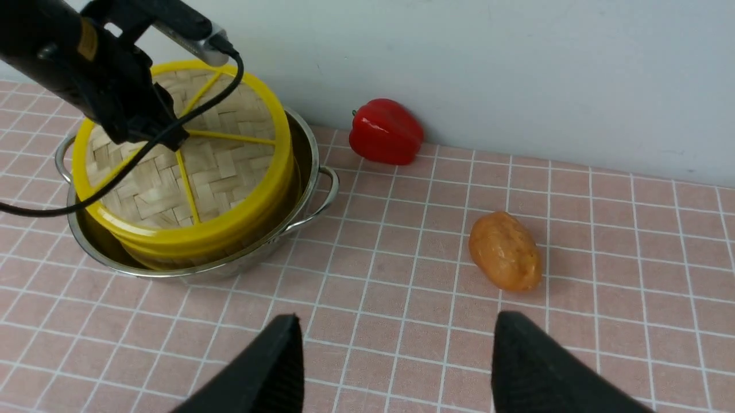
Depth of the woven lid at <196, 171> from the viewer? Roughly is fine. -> roughly 56 centimetres
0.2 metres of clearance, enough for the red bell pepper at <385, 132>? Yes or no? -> yes
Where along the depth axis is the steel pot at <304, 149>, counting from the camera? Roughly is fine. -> roughly 62 centimetres
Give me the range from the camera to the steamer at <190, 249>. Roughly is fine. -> roughly 53 centimetres
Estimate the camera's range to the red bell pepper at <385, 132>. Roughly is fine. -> roughly 64 centimetres
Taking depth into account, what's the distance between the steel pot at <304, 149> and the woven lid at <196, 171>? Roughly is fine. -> roughly 13 centimetres
